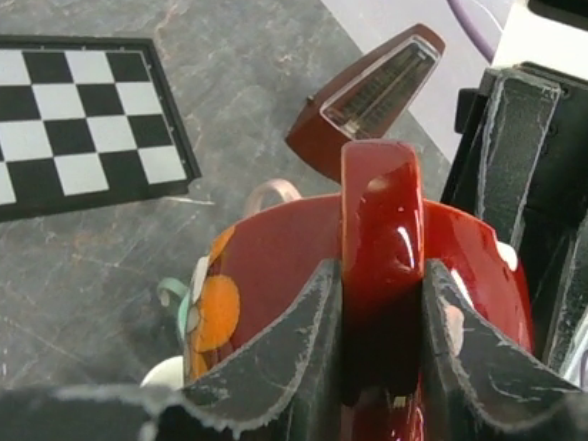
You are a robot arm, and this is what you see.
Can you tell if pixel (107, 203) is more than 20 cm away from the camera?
Yes

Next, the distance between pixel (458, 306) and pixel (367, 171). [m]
I'd say 0.037 m.

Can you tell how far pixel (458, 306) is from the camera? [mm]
Around 106 mm.

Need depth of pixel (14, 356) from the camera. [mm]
Close to 507 mm.

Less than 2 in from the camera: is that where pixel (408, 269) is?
No

